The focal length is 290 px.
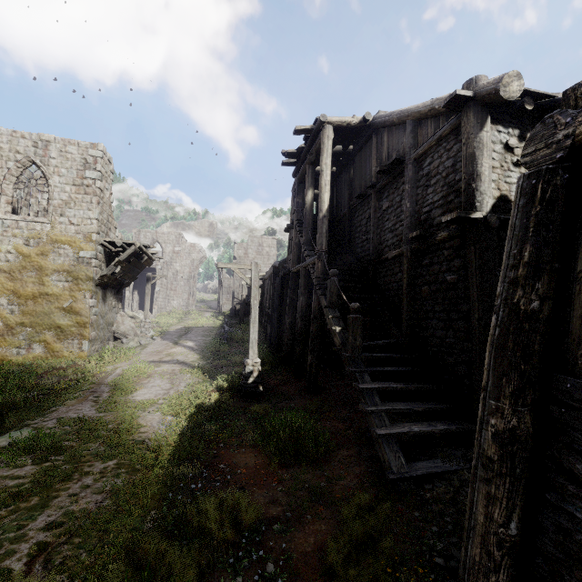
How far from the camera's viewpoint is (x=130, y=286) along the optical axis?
3362 centimetres

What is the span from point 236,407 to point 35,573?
608 centimetres

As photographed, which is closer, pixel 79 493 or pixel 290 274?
pixel 79 493

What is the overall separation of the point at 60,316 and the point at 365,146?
1663cm

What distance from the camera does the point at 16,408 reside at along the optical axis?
29.0ft

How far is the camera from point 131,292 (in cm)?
3391

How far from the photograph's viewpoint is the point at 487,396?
10.1 feet

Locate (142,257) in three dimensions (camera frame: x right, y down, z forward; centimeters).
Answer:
(-964, -215, 1886)

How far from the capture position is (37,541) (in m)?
3.79

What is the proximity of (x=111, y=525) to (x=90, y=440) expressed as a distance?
3.06m

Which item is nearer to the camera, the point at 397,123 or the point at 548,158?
the point at 548,158

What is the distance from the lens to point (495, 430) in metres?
2.97

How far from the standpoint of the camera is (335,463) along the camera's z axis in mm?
6055

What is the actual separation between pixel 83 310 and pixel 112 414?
9022 millimetres

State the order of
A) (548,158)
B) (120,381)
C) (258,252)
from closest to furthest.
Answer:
(548,158) → (120,381) → (258,252)

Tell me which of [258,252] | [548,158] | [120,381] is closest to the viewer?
[548,158]

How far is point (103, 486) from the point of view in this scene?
15.7 feet

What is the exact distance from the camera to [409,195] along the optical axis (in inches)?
352

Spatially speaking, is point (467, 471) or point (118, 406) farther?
point (118, 406)

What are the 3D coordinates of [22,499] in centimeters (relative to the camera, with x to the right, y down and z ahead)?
(-420, 326, 455)

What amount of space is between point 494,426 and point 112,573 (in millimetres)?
4499

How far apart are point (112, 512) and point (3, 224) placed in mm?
16298

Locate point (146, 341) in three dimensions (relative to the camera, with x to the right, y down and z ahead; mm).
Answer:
(-9465, 3314, 19109)
